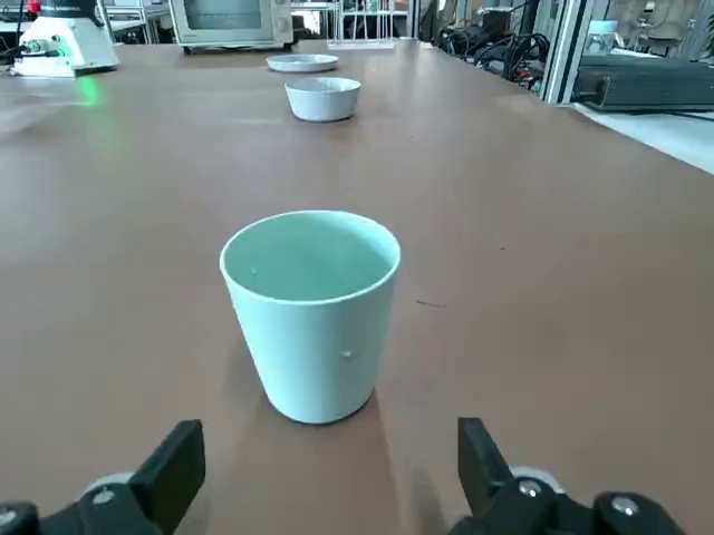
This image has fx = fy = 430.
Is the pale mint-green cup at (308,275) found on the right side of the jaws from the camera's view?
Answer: no
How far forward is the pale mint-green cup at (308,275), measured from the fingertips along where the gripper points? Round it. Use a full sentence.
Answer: In the gripper's forward direction, the gap from the tips to the pale mint-green cup at (308,275) measures 3 in.
